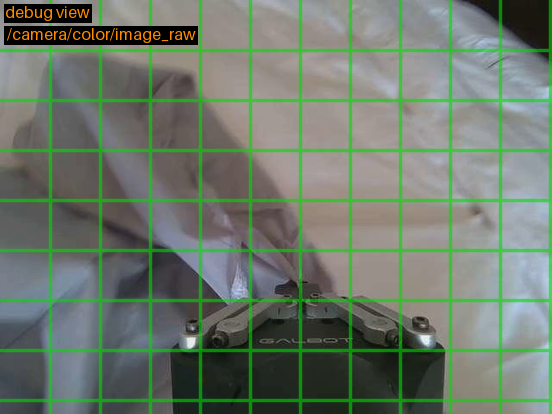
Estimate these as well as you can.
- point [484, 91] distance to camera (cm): 75
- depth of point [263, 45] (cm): 62
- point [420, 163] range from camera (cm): 55
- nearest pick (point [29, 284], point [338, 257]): point [29, 284]
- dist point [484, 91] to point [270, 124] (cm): 58
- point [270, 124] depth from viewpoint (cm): 46
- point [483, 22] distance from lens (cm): 141
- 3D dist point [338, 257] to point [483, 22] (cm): 157
